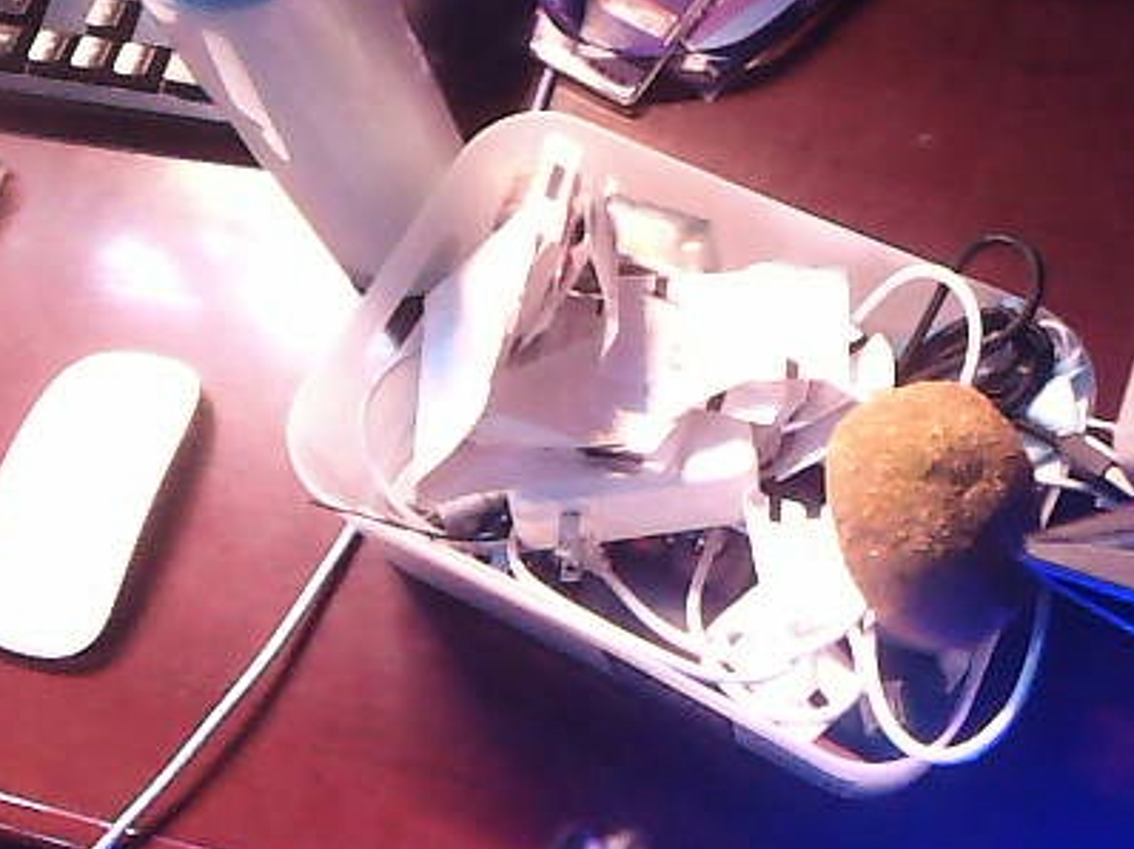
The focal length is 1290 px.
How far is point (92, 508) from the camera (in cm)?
47.0
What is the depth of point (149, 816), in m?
0.436
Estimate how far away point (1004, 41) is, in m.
0.543
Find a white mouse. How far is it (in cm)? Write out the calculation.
Location: (86, 462)
Opposite edges: (9, 648), (134, 351)
Span in pixels = √((134 − 9)² + (648 − 351)²) = 322 px
Actual span ≈ 11.5 cm
Depth = focal length × actual span / span in pixels = 1290 × 11.5 / 322 = 46.1 cm
